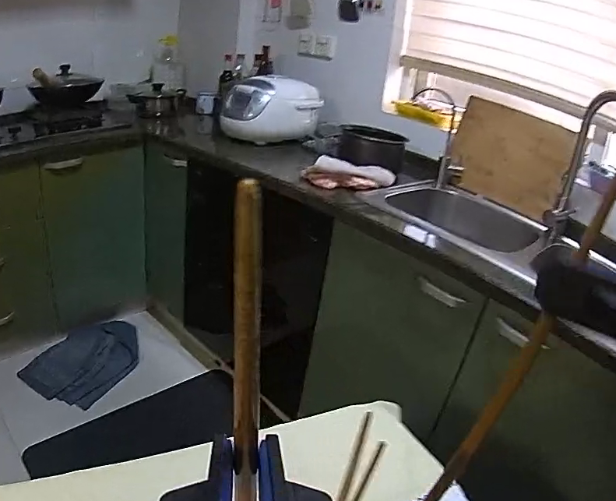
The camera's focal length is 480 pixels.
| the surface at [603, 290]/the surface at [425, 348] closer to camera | The surface at [603, 290] |
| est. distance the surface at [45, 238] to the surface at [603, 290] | 1686 mm |
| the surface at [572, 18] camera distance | 1133 mm |
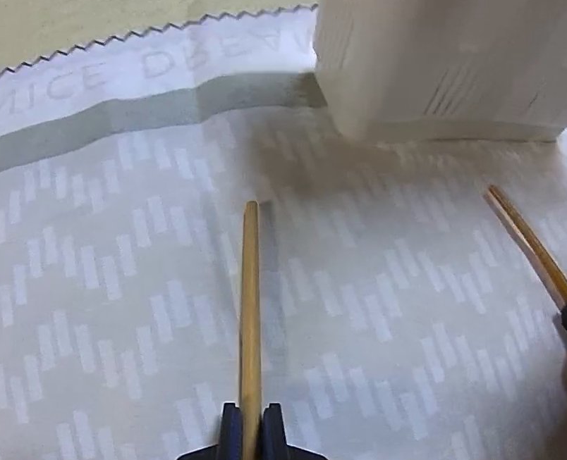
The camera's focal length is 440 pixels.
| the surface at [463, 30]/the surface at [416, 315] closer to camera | The surface at [463, 30] |
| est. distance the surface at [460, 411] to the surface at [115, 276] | 128 mm |
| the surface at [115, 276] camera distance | 139 mm |
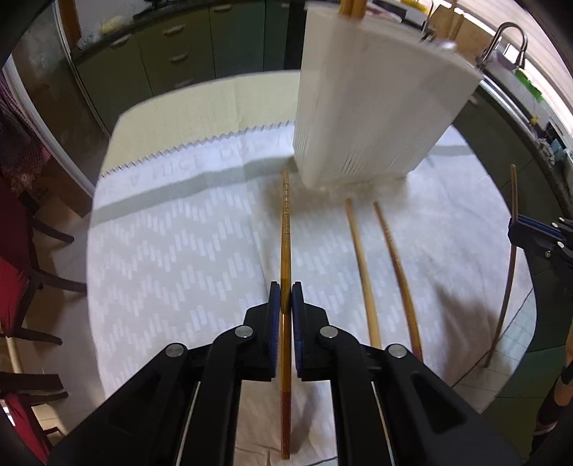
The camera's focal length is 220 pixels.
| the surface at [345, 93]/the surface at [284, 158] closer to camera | The surface at [345, 93] |
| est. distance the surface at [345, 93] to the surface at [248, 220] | 129 mm |
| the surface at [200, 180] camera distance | 205 mm |
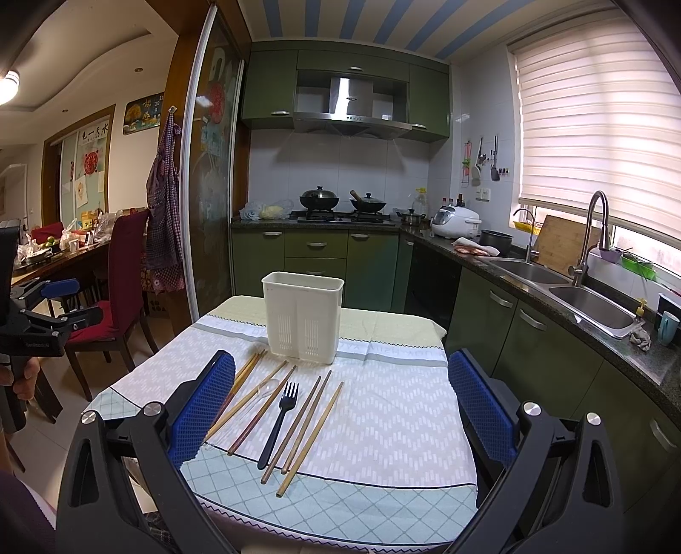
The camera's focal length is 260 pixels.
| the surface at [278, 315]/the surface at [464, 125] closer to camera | The surface at [278, 315] |
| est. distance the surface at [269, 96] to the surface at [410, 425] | 2213 mm |
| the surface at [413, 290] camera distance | 1703 mm |
